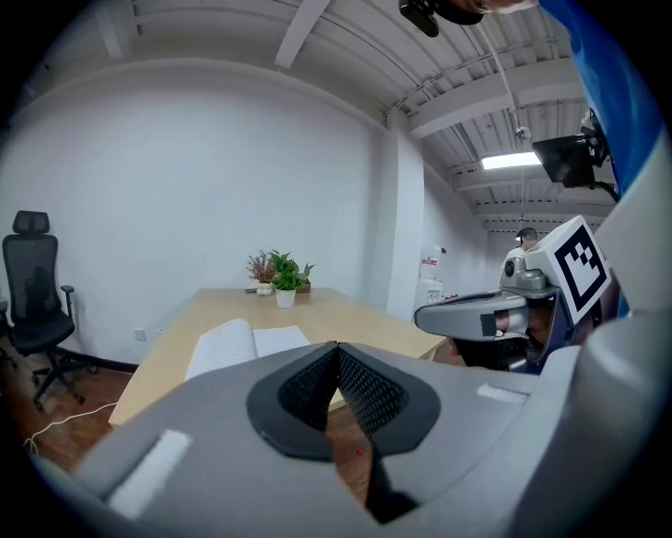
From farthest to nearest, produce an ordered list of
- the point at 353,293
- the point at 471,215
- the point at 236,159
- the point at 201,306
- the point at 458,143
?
1. the point at 471,215
2. the point at 458,143
3. the point at 353,293
4. the point at 236,159
5. the point at 201,306

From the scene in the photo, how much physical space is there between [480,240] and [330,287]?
407.5 centimetres

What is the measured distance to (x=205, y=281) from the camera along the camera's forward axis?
70.9 cm

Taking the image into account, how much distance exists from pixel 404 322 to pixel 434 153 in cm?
267.4

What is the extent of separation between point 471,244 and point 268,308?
12.460 ft

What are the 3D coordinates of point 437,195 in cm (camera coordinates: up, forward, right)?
(99.7, 187.3, 142.6)

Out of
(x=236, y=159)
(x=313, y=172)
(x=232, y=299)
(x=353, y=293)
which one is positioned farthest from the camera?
(x=353, y=293)

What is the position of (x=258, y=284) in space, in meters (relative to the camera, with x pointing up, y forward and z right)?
(-0.096, 0.845, -0.432)

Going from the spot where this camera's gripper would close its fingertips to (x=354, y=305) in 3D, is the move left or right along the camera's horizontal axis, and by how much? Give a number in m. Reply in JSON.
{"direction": "right", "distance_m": 0.083}

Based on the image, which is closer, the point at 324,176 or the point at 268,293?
the point at 268,293

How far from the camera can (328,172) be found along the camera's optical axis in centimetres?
101.1

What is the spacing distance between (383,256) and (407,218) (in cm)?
43.9

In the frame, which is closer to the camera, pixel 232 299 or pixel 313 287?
pixel 232 299

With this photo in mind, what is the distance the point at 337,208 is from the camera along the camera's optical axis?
3.533 ft

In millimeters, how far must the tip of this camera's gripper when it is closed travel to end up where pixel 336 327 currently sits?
393

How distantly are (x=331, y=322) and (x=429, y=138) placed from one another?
108.93 inches

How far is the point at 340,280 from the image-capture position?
3.715 feet

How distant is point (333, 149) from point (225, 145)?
728mm

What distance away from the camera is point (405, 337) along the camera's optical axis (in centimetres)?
42.2

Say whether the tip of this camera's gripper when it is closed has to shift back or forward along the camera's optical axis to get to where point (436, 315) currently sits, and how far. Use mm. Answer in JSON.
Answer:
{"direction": "forward", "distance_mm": 24}

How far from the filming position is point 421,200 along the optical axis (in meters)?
1.39

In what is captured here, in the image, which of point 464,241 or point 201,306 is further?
point 464,241

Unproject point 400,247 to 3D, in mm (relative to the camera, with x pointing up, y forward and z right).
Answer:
(173, 1309, 569)

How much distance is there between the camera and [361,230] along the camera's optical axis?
120.4 centimetres

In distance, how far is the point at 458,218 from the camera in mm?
2262

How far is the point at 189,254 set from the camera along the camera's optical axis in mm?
656

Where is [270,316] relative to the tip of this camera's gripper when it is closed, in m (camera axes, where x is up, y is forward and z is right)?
(-0.115, 0.393, -0.227)
